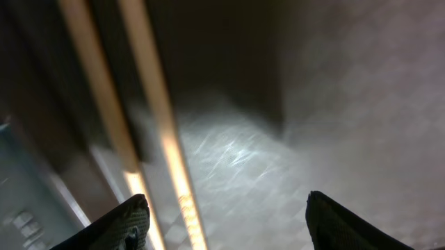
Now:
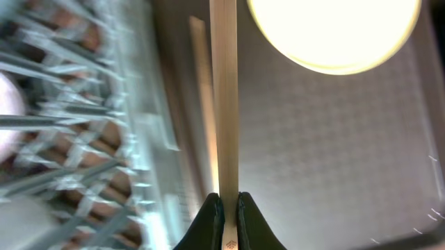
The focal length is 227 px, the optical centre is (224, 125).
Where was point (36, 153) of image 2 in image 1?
out of view
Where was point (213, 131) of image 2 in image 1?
[99, 65]
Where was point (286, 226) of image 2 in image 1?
[273, 237]
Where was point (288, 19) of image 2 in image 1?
out of view
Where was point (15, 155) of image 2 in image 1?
out of view
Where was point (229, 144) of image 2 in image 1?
moved
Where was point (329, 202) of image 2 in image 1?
[358, 201]
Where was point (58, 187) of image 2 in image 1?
out of view
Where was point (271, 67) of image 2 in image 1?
out of view
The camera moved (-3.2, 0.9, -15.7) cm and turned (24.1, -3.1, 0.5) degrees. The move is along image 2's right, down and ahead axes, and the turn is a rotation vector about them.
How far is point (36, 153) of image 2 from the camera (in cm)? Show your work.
Same point in image 1: out of view, so can't triangulate
Depth ≈ 23.5 cm
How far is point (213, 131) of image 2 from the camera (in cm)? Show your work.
Same point in image 1: (99, 65)
Lens distortion: small
With the camera's turn undone = (99, 65) rotated by (-24.1, 3.1, -0.5) degrees = (117, 163)
Disparity in x = 117 - 213 = -96 px
Pixels from centre = 117 - 224 = -107 px
Depth = (focal length × move right - pixels from centre × move ahead) / disparity = (227 × (-3.2) - (-107) × (-15.7)) / (-96) = (-726.4 - 1679.9) / (-96) = -2406.3 / (-96) = 25.1 cm
